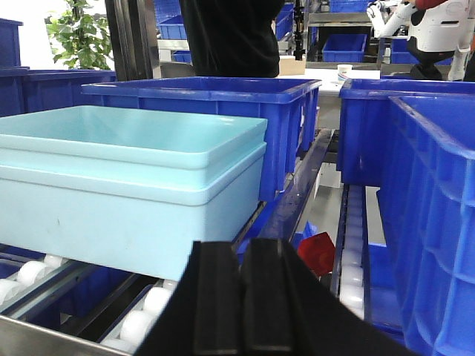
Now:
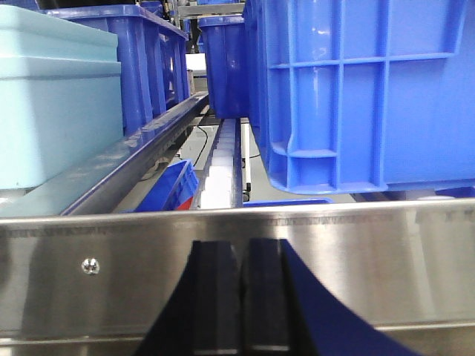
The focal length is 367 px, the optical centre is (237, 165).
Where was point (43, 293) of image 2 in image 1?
out of view
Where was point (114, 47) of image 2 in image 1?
[263, 132]
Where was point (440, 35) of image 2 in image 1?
out of view
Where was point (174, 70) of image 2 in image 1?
[305, 121]
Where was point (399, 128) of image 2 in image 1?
out of view
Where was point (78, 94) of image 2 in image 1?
[233, 193]
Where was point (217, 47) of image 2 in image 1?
[354, 116]
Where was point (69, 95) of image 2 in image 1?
[228, 198]
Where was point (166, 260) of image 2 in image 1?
out of view
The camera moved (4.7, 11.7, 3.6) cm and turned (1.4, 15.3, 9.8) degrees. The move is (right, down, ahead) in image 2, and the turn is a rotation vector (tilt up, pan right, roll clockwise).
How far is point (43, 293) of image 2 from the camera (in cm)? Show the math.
Same point in image 1: out of view, so can't triangulate
Depth by eye: about 18.4 cm
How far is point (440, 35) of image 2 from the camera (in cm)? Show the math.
Same point in image 1: out of view, so can't triangulate
Depth by eye: about 22.1 cm
